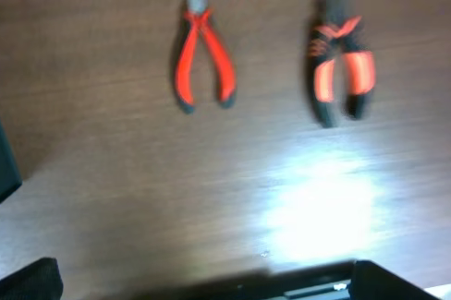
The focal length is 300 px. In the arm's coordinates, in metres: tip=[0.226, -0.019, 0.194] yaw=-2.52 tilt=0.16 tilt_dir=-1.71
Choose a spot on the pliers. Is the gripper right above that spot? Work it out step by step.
Pliers: pixel (199, 27)
Spot straight below the gripper: (182, 136)
Offset right in the image ≈ 0.016 m
Offset up in the image ≈ 0.096 m
Image right, in the arm's axes = (cos(yaw), sin(yaw)) = (cos(-2.52), sin(-2.52)) = (-0.813, -0.582)
Image up, in the arm's axes = (-sin(yaw), cos(yaw)) = (0.582, -0.813)
Move = offset right × image right + offset up × image up = 0.016 × (-0.813, -0.582) + 0.096 × (0.582, -0.813) = (0.043, -0.087) m
Target = tip + move = (0.226, -0.019) + (0.043, -0.087) = (0.269, -0.106) m
Length of the move = √(0.043² + (-0.087)²) = 0.097 m
Lined up (within 0.02 m)? 0.097 ≥ 0.02, so no
